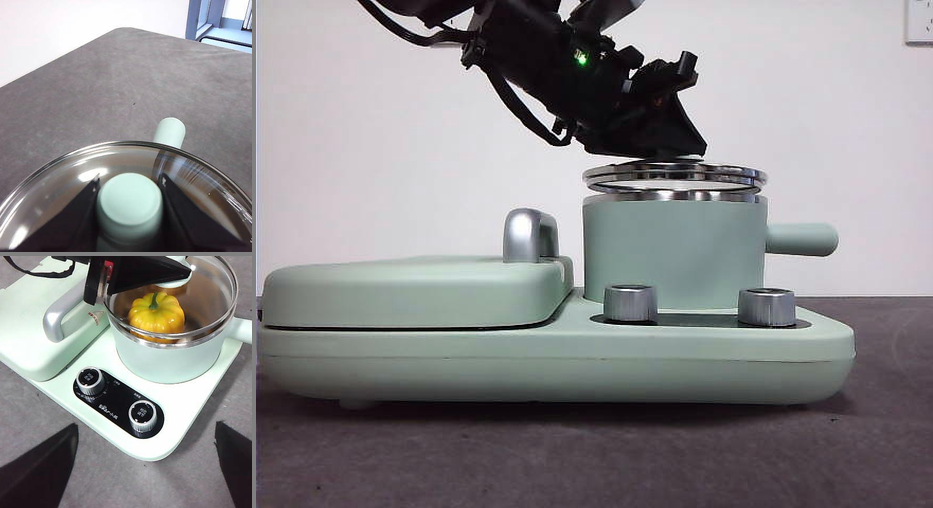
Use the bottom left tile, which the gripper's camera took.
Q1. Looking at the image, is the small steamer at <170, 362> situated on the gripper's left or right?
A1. Right.

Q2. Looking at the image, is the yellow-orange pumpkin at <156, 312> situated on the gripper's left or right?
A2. Right.

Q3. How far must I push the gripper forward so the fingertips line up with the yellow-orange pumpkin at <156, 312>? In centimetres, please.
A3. 24.6cm.

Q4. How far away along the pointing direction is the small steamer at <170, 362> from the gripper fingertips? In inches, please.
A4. 7.1in.

